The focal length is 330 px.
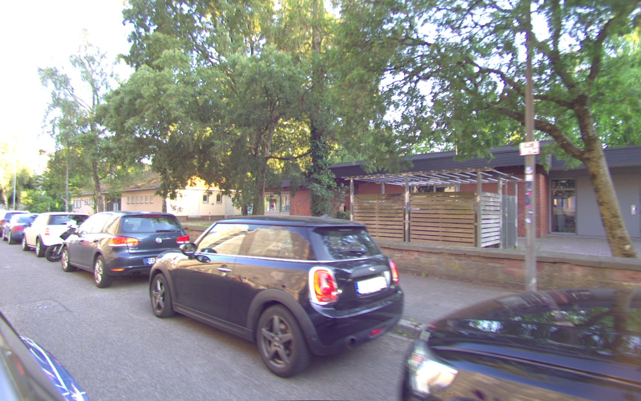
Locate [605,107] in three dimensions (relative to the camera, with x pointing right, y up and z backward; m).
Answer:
(6.52, 2.02, -7.48)

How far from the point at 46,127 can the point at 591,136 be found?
31614mm

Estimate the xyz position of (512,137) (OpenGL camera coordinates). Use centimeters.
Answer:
(543, 165, -918)

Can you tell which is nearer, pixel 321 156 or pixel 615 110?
pixel 615 110

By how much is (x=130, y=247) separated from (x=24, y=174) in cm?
6995

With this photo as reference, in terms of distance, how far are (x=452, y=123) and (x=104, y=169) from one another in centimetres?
2973

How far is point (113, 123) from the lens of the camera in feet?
41.5

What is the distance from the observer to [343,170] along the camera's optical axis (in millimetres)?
20439

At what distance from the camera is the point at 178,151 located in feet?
43.6

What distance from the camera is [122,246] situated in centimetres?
622

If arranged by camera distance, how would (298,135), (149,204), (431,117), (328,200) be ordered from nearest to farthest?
(431,117) < (328,200) < (298,135) < (149,204)

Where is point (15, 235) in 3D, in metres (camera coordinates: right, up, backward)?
(-12.78, -1.50, -14.18)

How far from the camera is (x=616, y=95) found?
6.88 metres

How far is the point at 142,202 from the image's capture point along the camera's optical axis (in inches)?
1385

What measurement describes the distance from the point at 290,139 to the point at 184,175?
1162 centimetres

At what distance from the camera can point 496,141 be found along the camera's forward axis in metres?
9.37

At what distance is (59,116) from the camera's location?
86.4 ft

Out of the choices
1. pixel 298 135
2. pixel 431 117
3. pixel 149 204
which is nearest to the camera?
pixel 431 117

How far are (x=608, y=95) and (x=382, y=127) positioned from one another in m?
4.75

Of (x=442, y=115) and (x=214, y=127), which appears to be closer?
(x=442, y=115)

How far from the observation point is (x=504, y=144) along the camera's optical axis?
9.29m

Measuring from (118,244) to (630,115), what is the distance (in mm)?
10694

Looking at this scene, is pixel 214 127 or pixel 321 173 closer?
pixel 214 127
